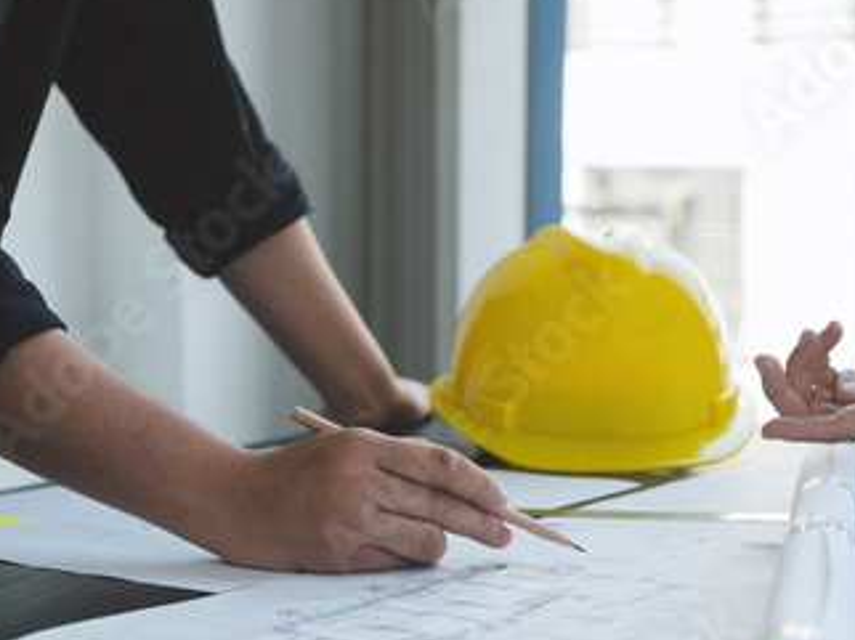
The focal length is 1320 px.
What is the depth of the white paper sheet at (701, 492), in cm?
115.3
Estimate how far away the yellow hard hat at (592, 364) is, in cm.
134.7
